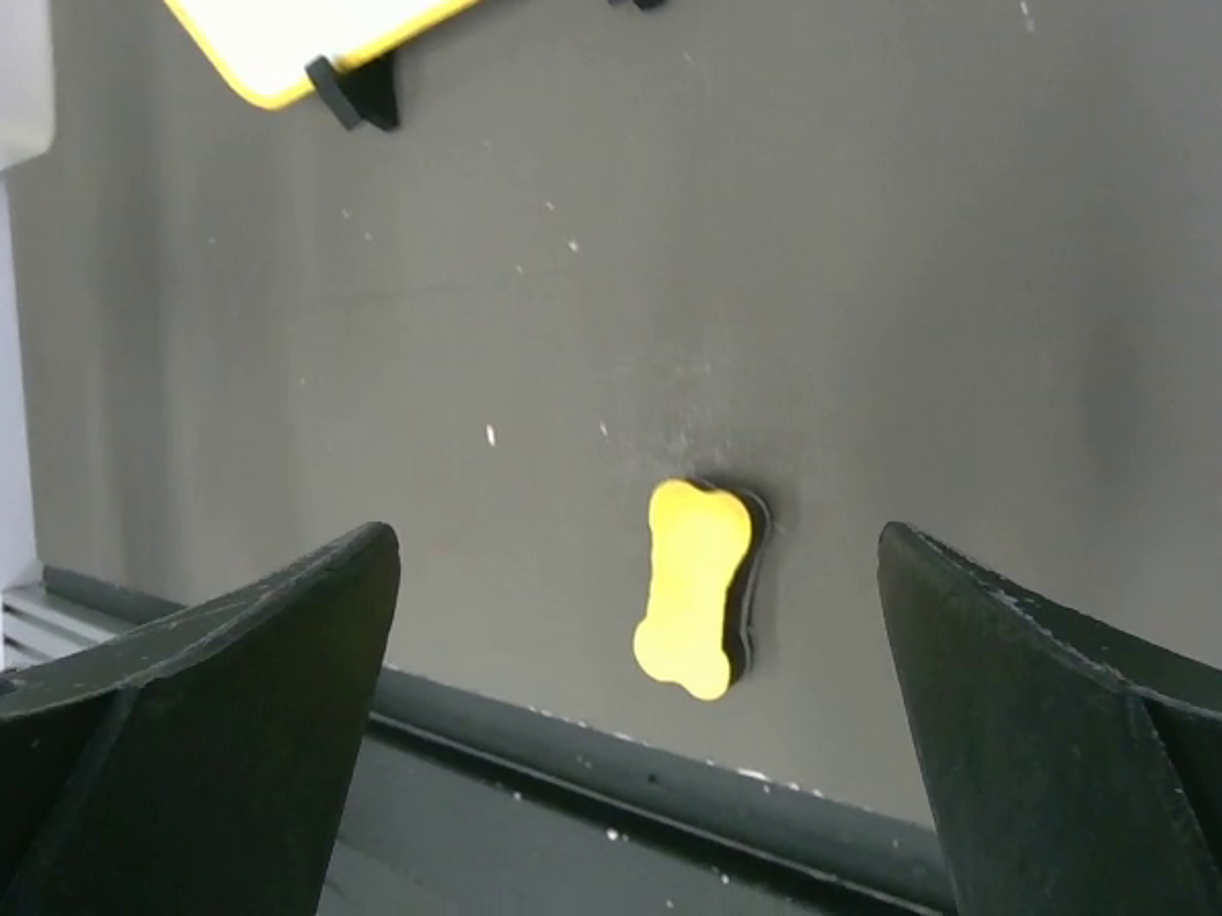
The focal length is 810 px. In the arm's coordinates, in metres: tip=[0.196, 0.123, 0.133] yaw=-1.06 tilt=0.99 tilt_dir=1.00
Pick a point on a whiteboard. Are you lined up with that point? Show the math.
Whiteboard: pixel (272, 1)
Where the gripper would land if lowered vertically: (871, 482)
Offset right in the picture ≈ -0.246 m
Offset up in the picture ≈ 0.194 m
Picture right, in the arm's axes = (cos(yaw), sin(yaw)) = (cos(-1.06), sin(-1.06)) = (0.489, -0.872)
Picture up, in the arm's axes = (-sin(yaw), cos(yaw)) = (0.872, 0.489)
Move = offset right * picture right + offset up * picture up = -0.246 * (0.489, -0.872) + 0.194 * (0.872, 0.489) = (0.049, 0.309) m
Goal = tip + move = (0.196, 0.123) + (0.049, 0.309) = (0.245, 0.432) m
Distance to move = sqrt(0.049^2 + 0.309^2) = 0.313 m
Lined up (within 0.02 m)? 0.313 >= 0.02, so no
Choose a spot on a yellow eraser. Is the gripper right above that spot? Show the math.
Yellow eraser: pixel (701, 526)
Where the gripper would land if lowered vertically: (871, 482)
Offset right in the picture ≈ -0.051 m
Offset up in the picture ≈ -0.016 m
Picture right, in the arm's axes = (cos(yaw), sin(yaw)) = (cos(-1.06), sin(-1.06)) = (0.489, -0.872)
Picture up, in the arm's axes = (-sin(yaw), cos(yaw)) = (0.872, 0.489)
Move = offset right * picture right + offset up * picture up = -0.051 * (0.489, -0.872) + (-0.016) * (0.872, 0.489) = (-0.039, 0.037) m
Goal = tip + move = (0.196, 0.123) + (-0.039, 0.037) = (0.157, 0.160) m
Distance to move = sqrt((-0.039)^2 + 0.037^2) = 0.054 m
Lined up (within 0.02 m)? 0.054 >= 0.02, so no
